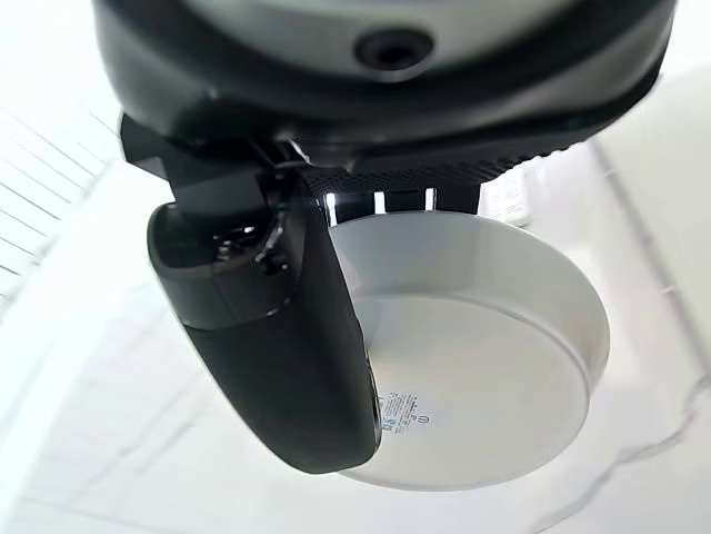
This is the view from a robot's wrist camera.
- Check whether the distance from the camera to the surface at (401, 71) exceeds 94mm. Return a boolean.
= False
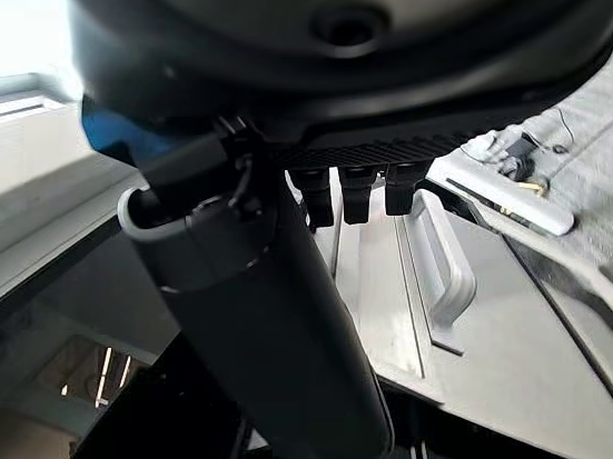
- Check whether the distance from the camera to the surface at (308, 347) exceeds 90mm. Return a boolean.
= False
